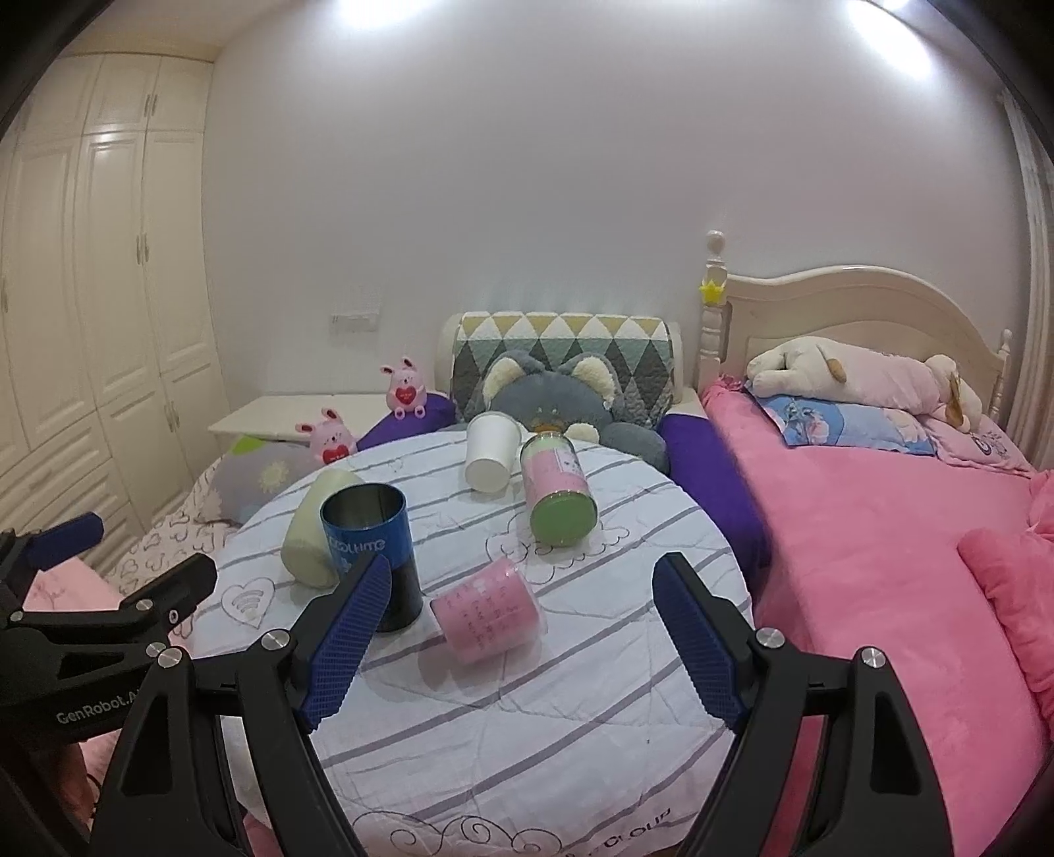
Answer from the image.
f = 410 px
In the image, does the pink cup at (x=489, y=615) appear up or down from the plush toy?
down
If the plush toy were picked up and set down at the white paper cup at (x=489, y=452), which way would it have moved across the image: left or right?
left
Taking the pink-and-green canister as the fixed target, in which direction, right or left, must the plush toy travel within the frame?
left
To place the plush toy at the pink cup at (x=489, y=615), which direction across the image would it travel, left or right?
left
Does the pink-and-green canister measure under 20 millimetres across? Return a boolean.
false
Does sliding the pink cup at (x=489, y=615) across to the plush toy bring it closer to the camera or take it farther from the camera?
farther
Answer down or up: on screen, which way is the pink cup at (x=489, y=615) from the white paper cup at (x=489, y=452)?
down
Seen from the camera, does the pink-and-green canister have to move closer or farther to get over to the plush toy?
farther
